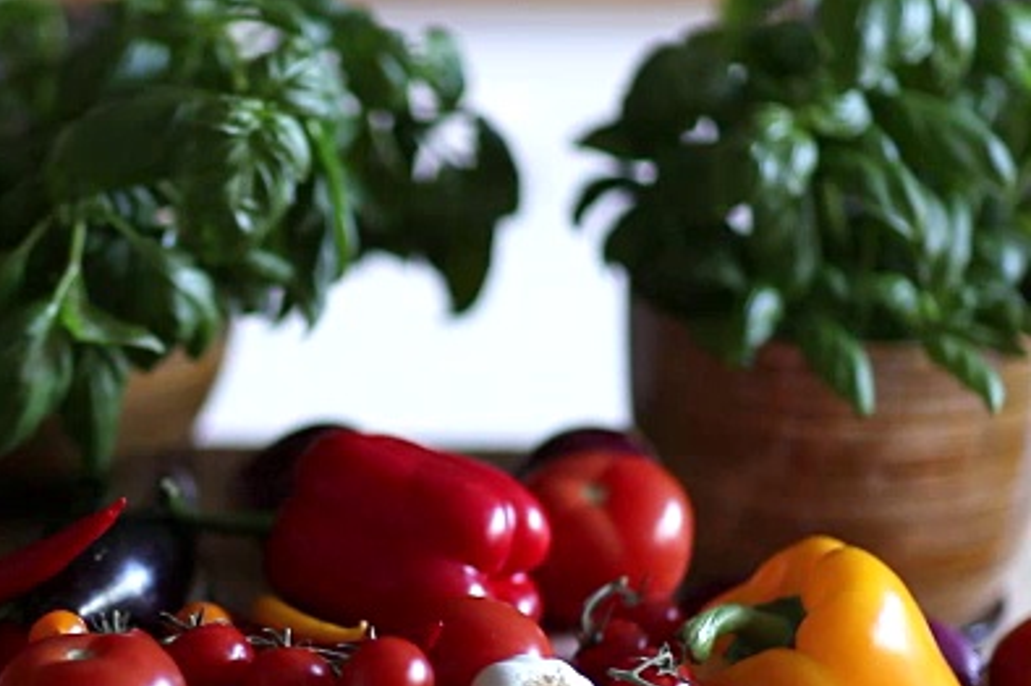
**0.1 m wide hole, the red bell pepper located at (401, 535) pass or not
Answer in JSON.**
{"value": true}

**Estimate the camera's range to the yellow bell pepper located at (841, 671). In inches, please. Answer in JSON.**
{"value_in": 48.1}

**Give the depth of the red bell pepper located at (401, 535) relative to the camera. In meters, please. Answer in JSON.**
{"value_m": 1.294}

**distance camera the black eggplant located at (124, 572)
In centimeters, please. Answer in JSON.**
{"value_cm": 127.4}

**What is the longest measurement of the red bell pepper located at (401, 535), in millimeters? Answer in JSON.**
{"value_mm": 99}

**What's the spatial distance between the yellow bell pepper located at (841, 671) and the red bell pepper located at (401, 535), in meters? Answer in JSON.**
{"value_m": 0.167}

